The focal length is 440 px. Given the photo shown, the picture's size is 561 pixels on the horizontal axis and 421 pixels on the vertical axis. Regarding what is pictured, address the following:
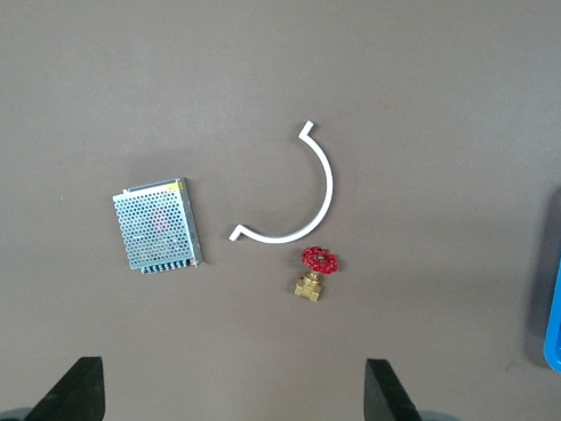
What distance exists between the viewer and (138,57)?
62.5 centimetres

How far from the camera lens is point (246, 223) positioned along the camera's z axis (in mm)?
645

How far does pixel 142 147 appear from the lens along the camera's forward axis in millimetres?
643

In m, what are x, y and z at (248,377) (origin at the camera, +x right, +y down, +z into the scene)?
(-0.050, 0.257, 0.677)

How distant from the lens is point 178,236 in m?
0.621

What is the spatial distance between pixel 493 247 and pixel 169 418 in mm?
556

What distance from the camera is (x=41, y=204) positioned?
66.7 cm

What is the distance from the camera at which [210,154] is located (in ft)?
2.085

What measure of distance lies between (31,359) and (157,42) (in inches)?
21.47

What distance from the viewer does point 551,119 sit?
0.592 meters

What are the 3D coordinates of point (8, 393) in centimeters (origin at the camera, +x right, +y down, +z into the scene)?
(-45.8, 30.8, 71.7)

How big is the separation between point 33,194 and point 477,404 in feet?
2.416

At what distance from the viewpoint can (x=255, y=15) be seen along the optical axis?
1.985 ft

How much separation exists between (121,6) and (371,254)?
1.642ft

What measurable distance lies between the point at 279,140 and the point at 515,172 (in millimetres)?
321

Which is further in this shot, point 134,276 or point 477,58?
point 134,276

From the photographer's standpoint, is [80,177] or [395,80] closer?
[395,80]

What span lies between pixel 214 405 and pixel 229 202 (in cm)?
32.5

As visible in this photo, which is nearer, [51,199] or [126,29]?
[126,29]

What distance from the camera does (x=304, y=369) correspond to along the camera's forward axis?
26.26 inches

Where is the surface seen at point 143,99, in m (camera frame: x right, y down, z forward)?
(-0.198, -0.160, 0.633)
